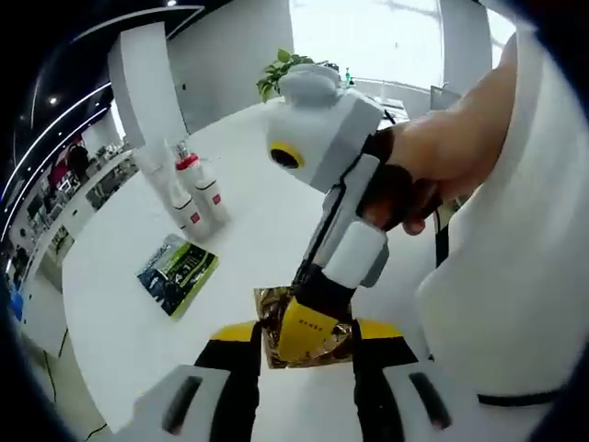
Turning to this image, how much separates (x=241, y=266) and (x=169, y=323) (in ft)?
0.463

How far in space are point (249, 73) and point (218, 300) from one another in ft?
9.413

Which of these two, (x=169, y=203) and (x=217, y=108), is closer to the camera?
(x=169, y=203)

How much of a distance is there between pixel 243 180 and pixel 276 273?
26.5 centimetres

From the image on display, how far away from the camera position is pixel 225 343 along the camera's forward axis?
0.074 metres

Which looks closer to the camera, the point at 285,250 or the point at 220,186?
the point at 285,250

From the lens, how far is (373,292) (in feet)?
0.721

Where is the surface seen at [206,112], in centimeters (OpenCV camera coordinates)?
(-160.9, -200.3, 247.4)

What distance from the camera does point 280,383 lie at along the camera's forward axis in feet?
0.515

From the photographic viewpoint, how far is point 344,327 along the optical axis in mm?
109

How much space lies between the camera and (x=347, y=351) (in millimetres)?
107

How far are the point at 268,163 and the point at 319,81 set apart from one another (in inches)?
15.90

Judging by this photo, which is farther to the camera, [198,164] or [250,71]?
[250,71]

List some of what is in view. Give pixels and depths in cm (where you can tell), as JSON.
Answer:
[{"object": "potted plant", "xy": [285, 70]}, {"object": "white table", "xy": [249, 231], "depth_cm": 30.9}, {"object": "gold foil sachet", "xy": [268, 318], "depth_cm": 11.3}]

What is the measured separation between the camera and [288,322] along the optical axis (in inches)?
3.42

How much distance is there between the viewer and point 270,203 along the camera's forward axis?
35.5cm

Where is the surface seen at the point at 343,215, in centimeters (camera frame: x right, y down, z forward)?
(1.9, -0.8, 9.1)

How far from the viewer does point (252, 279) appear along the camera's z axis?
0.248m
